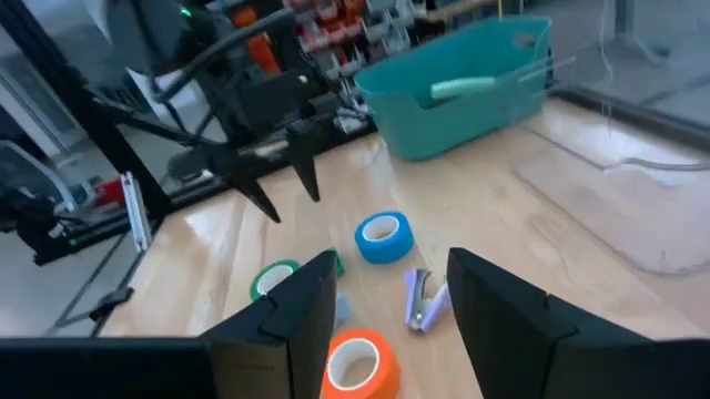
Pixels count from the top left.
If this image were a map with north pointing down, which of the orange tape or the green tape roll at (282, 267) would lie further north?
The orange tape.
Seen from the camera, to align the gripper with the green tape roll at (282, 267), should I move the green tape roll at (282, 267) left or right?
Right.
